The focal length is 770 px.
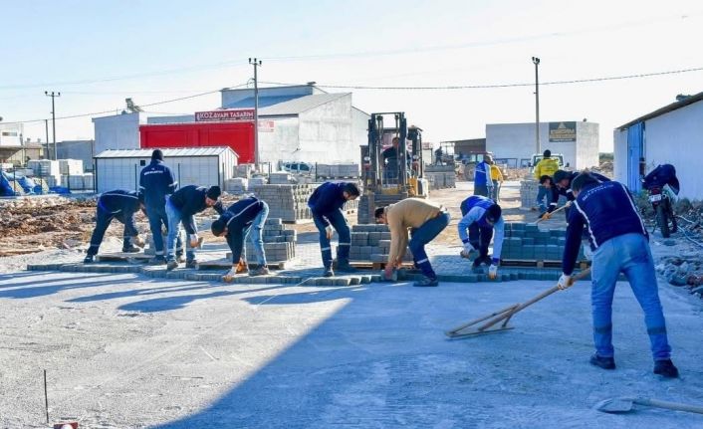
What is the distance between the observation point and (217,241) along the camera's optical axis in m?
18.3

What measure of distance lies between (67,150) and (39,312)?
73959mm

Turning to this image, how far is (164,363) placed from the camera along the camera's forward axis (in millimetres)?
7102

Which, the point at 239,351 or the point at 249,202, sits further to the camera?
the point at 249,202

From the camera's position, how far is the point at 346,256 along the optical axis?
1248cm

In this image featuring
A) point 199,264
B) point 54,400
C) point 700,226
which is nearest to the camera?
point 54,400

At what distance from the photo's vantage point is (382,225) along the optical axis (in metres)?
13.2

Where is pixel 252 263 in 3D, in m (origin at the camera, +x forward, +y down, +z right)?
(12.78, 0.81, -1.65)

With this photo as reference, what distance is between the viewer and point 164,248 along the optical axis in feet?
46.0

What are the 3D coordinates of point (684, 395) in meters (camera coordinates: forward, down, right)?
(5.86, 1.38, 2.53)

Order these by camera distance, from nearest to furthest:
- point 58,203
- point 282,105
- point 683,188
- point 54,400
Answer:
point 54,400
point 683,188
point 58,203
point 282,105

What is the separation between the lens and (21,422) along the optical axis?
5496mm

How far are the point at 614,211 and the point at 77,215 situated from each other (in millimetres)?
22713

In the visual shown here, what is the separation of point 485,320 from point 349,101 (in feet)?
200

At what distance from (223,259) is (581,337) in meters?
7.19

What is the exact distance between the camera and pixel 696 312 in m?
9.16

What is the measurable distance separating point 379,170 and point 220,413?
15161 mm

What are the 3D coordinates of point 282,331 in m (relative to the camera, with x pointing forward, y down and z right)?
(8.37, 1.28, -0.75)

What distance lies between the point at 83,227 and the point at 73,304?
1305 cm

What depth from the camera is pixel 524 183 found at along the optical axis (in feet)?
87.9

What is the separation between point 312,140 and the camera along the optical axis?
61.5 m

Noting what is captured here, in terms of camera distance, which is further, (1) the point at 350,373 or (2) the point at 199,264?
(2) the point at 199,264
